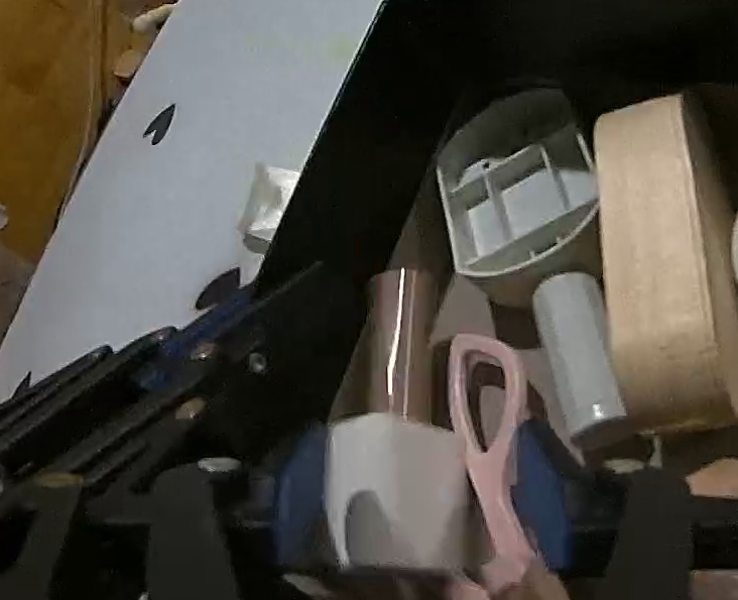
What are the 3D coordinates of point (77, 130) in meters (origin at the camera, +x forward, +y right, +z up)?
(1.019, -0.429, 0.240)

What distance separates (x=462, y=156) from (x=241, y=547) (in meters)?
0.16

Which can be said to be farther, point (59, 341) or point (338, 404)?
point (59, 341)

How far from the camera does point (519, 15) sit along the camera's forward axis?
0.598 feet

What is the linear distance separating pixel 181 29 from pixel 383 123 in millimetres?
310

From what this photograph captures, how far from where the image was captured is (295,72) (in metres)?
0.35

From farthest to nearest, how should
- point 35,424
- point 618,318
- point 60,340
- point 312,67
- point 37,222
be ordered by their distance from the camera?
point 37,222 → point 60,340 → point 312,67 → point 35,424 → point 618,318

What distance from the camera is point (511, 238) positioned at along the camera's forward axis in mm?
207

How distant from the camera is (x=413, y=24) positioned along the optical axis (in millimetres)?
206

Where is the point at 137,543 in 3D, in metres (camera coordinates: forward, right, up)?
(0.087, -0.029, -0.030)

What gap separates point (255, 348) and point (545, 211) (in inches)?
3.44

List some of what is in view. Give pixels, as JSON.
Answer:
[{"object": "white gel polish bottle", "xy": [394, 493]}]

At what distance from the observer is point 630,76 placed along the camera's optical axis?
0.18 metres

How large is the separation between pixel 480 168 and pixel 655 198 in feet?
0.25

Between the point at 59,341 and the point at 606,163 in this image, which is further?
the point at 59,341

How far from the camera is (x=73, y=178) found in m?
1.03

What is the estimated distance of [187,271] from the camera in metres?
0.34

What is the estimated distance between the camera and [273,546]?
93 millimetres
